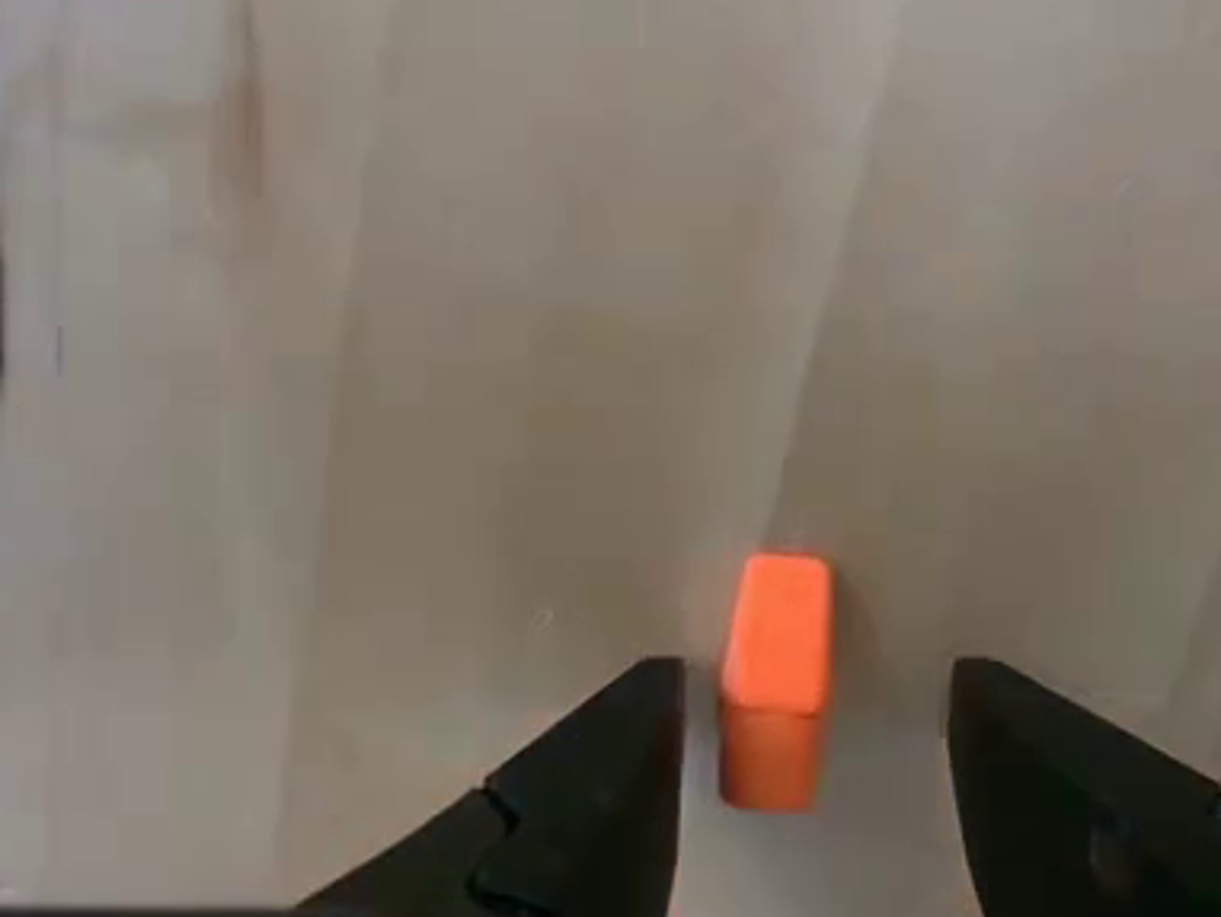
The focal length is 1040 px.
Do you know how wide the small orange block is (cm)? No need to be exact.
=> 1 cm
